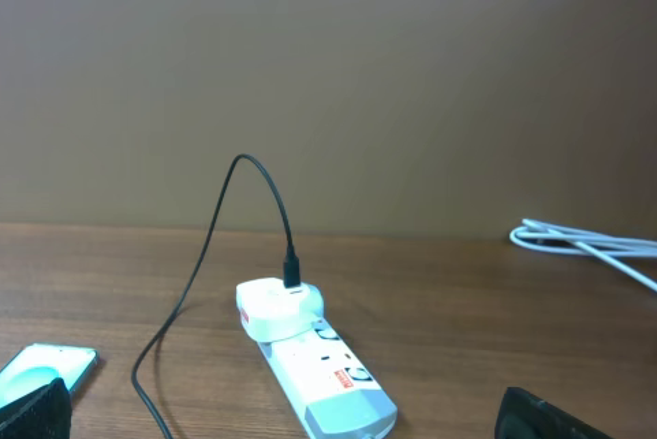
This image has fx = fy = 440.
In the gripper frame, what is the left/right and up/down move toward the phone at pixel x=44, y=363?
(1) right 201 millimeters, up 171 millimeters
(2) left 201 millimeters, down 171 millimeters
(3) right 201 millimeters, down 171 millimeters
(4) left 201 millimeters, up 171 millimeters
(2) left 201 millimeters, down 171 millimeters
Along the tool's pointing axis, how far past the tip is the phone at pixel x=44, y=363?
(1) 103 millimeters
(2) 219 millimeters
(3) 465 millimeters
(2) 219 millimeters
